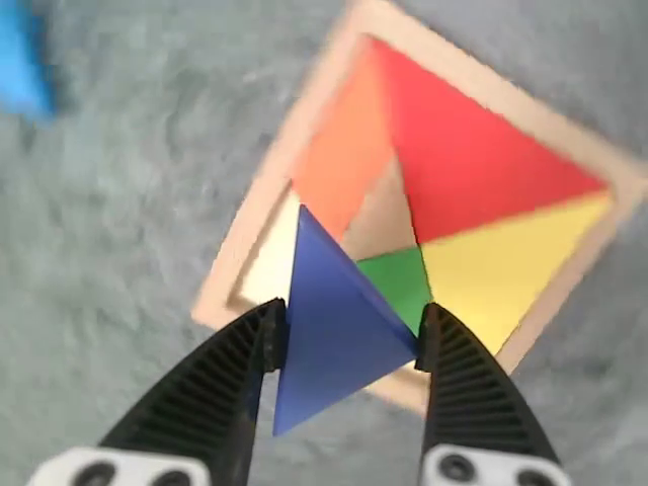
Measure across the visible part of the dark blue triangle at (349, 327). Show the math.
True span ≈ 3.3 cm
Edge pixels: (286, 320), (412, 335)
Apparent span = √((412 − 286)² + (335 − 320)²) = 127 px
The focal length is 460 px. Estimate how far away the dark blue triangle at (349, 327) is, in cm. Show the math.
Distance = focal length × true span ÷ apparent span = 460 × 3.3 ÷ 127 = 12.0 cm
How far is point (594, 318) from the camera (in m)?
0.183
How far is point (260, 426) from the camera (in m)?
0.193
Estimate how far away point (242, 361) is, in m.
0.101
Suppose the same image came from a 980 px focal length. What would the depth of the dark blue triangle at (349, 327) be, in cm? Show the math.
Distance = focal length × true span ÷ apparent span = 980 × 3.3 ÷ 127 = 25.5 cm
